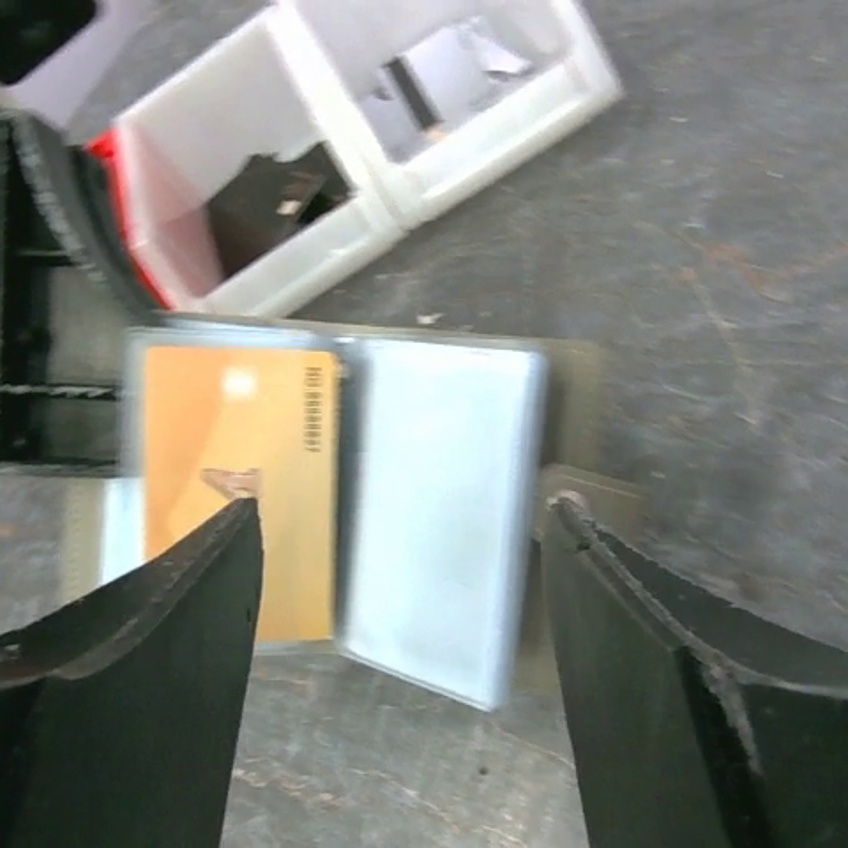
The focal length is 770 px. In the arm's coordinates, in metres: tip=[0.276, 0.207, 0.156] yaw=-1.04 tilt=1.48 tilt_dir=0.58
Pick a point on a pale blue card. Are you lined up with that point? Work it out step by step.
Pale blue card: pixel (442, 513)
Going straight down, the gripper lands at: (503, 608)
Gap right in the image ≈ -0.011 m
Gap up in the image ≈ 0.025 m
Image right, in the arm's axes = (cos(yaw), sin(yaw)) = (cos(-1.04), sin(-1.04)) = (0.506, -0.862)
Image up, in the arm's axes = (-sin(yaw), cos(yaw)) = (0.862, 0.506)
Move = gap right × image right + gap up × image up = -0.011 × (0.506, -0.862) + 0.025 × (0.862, 0.506) = (0.016, 0.022) m
Goal = tip + move = (0.276, 0.207) + (0.016, 0.022) = (0.292, 0.229) m
Length of the move = √(0.016² + 0.022²) = 0.027 m
Lined up (within 0.02 m)? 0.027 ≥ 0.02, so no
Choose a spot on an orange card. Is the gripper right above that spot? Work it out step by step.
Orange card: pixel (239, 451)
Going straight down, the gripper lands at: (503, 608)
Gap right in the image ≈ -0.059 m
Gap up in the image ≈ 0.040 m
Image right, in the arm's axes = (cos(yaw), sin(yaw)) = (cos(-1.04), sin(-1.04)) = (0.506, -0.862)
Image up, in the arm's axes = (-sin(yaw), cos(yaw)) = (0.862, 0.506)
Move = gap right × image right + gap up × image up = -0.059 × (0.506, -0.862) + 0.040 × (0.862, 0.506) = (0.005, 0.071) m
Goal = tip + move = (0.276, 0.207) + (0.005, 0.071) = (0.281, 0.278) m
Length of the move = √(0.005² + 0.071²) = 0.071 m
Lined up (within 0.02 m)? 0.071 ≥ 0.02, so no
